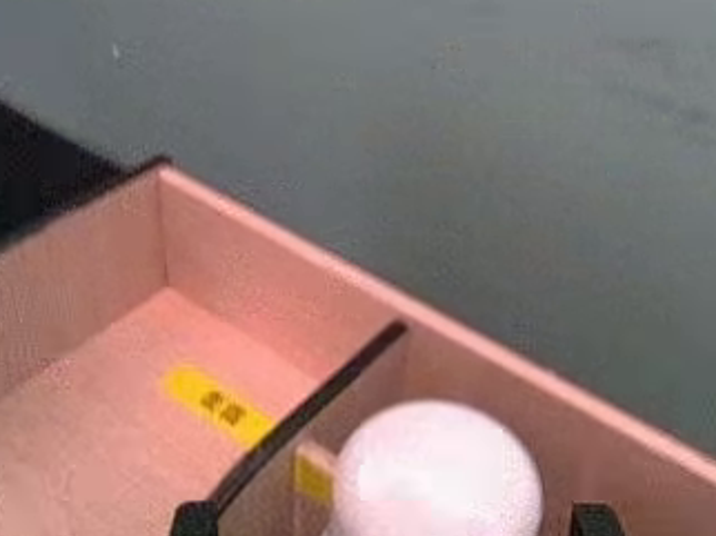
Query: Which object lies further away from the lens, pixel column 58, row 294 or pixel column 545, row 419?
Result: pixel column 58, row 294
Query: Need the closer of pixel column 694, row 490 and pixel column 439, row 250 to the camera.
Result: pixel column 694, row 490
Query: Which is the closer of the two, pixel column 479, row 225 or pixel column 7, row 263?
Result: pixel column 7, row 263
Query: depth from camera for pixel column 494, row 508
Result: approximately 14.1 cm
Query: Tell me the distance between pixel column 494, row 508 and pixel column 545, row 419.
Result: approximately 10.6 cm
